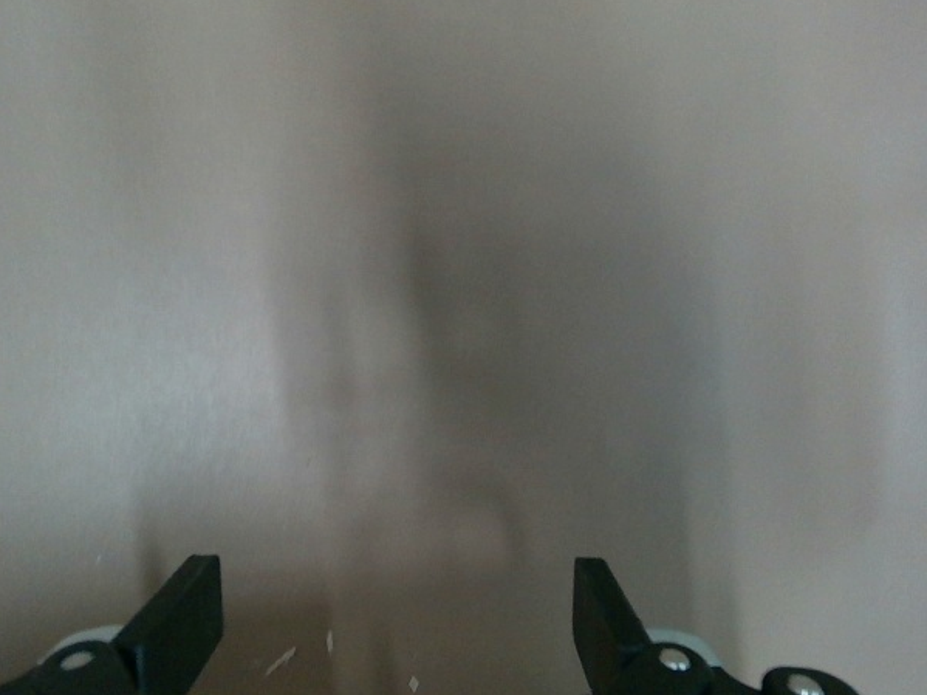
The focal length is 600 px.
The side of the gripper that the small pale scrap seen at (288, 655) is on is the left.
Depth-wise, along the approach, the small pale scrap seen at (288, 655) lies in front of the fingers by 0.110 metres.
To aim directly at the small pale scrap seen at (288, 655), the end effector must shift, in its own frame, down.
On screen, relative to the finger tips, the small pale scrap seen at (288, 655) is lower.
